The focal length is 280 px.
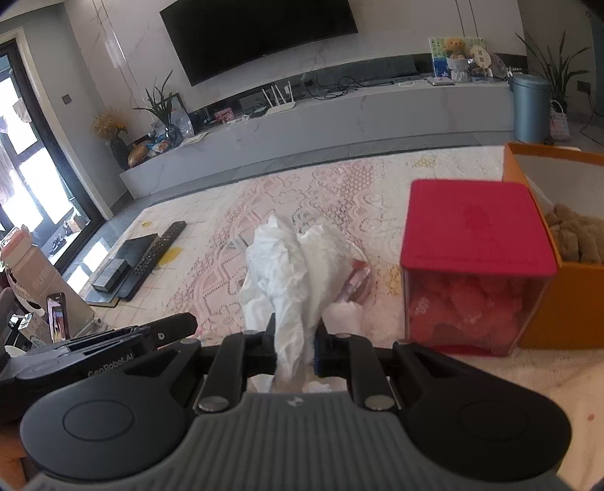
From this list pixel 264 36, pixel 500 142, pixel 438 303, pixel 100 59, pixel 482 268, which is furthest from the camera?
pixel 100 59

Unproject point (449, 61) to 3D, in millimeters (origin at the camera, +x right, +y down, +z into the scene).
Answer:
(903, -1150, 1211)

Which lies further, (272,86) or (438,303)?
(272,86)

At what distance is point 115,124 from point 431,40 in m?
2.456

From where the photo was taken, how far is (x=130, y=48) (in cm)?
148.6

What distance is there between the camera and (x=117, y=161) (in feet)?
6.803

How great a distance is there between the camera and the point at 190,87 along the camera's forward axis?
1.733 meters

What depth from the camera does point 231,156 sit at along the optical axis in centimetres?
184.7

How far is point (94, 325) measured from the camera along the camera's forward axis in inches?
16.40

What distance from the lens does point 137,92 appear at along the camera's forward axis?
177.0 centimetres

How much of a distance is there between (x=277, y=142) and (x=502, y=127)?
1449 millimetres

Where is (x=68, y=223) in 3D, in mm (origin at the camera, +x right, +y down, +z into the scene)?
(-2523, -352, 2363)

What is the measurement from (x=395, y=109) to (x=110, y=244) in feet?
7.123

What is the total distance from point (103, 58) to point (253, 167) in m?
1.777

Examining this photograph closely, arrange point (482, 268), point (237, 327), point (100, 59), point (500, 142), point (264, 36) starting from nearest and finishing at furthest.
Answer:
point (482, 268), point (237, 327), point (500, 142), point (264, 36), point (100, 59)

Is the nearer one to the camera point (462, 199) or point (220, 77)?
point (462, 199)

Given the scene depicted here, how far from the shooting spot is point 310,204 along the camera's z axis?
1.568 ft

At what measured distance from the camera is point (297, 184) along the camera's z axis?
21.89 inches

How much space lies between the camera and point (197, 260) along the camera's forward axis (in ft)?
1.546

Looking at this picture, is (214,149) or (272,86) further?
(214,149)

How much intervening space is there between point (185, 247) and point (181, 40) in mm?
1778

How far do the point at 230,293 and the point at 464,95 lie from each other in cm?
165.2

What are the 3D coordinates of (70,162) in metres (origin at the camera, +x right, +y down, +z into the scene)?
(-1.987, -0.809, 1.781)
